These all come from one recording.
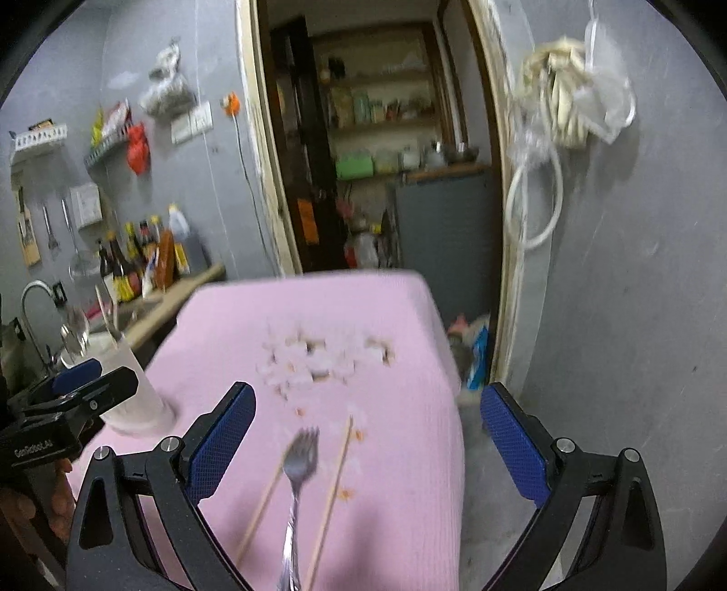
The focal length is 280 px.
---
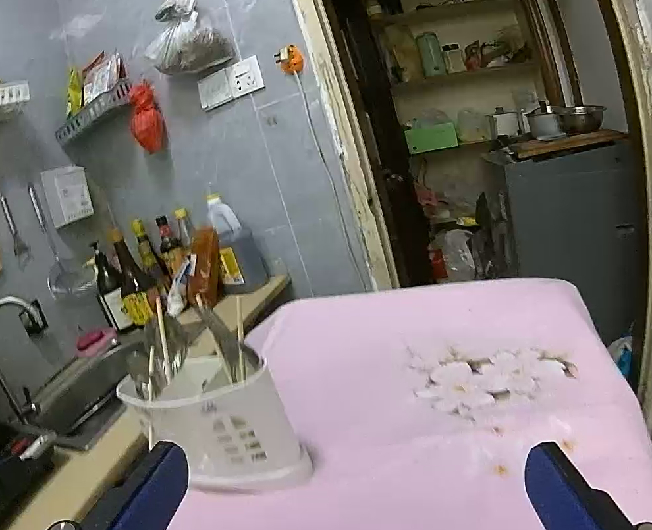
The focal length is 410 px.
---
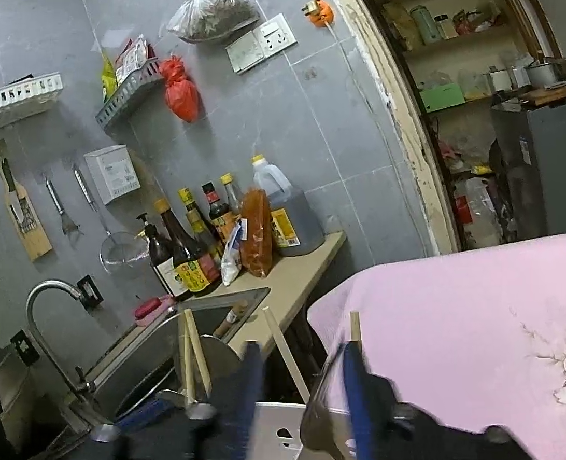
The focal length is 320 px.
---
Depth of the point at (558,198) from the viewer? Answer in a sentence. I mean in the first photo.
The point at (558,198) appears at a camera distance of 0.547 metres.

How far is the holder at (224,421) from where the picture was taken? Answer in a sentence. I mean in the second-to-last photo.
The photo places the holder at (224,421) at a depth of 0.330 metres.

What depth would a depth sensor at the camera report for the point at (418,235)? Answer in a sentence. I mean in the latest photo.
The camera sees the point at (418,235) at a depth of 0.702 metres.

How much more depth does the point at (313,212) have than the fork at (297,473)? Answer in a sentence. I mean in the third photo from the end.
Relative to the camera, the point at (313,212) is deeper than the fork at (297,473) by 1.280 metres.

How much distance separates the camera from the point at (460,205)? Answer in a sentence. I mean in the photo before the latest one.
The camera sees the point at (460,205) at a depth of 2.045 metres.

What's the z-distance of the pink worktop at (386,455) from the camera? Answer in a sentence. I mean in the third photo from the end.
Measured from the camera, the pink worktop at (386,455) is 0.224 metres away.

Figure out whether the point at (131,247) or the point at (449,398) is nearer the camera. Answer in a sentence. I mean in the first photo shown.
Of the point at (449,398) and the point at (131,247), the lower depth value goes to the point at (449,398).

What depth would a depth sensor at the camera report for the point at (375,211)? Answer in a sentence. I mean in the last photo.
From the lens, the point at (375,211) is about 0.725 metres away.

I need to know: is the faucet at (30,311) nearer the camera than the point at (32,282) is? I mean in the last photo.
Yes.

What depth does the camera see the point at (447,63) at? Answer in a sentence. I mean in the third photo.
From the lens, the point at (447,63) is about 1.534 metres away.

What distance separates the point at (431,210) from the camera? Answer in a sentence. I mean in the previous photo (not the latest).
The point at (431,210) lies at roughly 2.027 metres from the camera.

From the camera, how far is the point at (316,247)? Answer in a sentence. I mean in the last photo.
The point at (316,247) lies at roughly 0.743 metres from the camera.

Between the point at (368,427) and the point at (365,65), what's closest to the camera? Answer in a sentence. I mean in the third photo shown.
Of the point at (365,65) and the point at (368,427), the one nearer the lens is the point at (368,427).

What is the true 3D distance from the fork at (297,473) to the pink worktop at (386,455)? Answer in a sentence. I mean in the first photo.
From the fork at (297,473) to the pink worktop at (386,455) it is 0.080 metres.

